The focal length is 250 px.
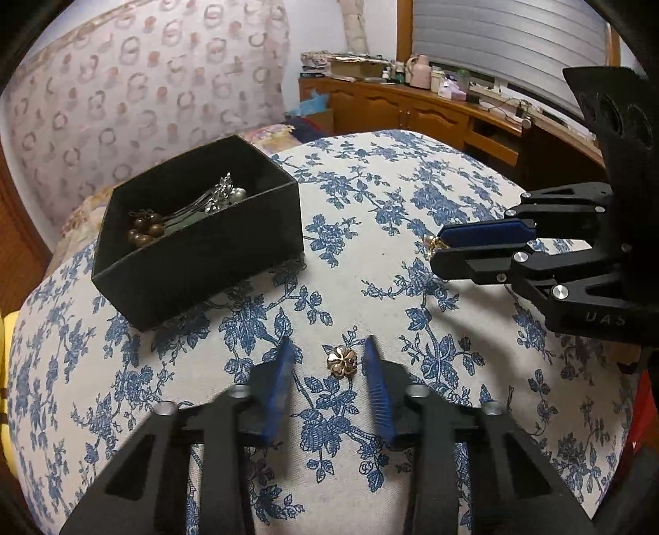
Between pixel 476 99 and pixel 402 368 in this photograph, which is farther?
pixel 476 99

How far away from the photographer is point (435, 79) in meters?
1.068

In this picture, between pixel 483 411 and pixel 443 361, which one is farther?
pixel 443 361

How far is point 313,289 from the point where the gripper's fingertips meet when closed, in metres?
0.039

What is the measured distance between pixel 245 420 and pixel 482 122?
141.5 centimetres

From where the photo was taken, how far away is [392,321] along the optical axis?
140mm

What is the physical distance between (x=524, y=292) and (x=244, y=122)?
7.135 feet

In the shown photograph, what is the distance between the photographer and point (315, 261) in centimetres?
17.0

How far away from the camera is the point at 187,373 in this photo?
0.119 metres

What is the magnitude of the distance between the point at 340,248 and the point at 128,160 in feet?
6.688

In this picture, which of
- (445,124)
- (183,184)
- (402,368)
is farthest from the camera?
(445,124)

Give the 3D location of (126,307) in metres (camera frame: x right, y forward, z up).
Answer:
(-0.118, 0.112, -0.016)

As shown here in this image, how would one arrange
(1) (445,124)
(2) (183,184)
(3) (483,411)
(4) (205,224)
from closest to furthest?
(3) (483,411) → (4) (205,224) → (2) (183,184) → (1) (445,124)

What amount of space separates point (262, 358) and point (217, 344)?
0.094 ft

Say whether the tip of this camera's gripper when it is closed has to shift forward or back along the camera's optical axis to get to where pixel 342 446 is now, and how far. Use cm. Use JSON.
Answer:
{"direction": "back", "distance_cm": 3.2}

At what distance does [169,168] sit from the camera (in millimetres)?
177

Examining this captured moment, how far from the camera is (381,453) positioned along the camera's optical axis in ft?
0.312

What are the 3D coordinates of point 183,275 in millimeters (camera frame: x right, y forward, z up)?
(-82, 126, 2)

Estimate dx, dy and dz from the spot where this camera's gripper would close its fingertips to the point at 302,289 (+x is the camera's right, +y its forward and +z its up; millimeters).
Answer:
(-16, 24, 29)

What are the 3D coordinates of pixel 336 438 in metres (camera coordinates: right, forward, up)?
(0.003, 0.101, -0.073)

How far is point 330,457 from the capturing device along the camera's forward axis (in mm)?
95

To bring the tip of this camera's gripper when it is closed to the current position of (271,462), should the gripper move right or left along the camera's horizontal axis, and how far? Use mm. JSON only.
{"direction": "left", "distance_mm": 26}

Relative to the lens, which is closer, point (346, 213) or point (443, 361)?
point (443, 361)

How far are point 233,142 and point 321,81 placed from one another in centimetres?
191.6

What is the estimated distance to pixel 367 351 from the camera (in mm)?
117

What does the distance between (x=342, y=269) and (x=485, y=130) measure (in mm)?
1313

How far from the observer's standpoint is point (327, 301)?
0.492ft
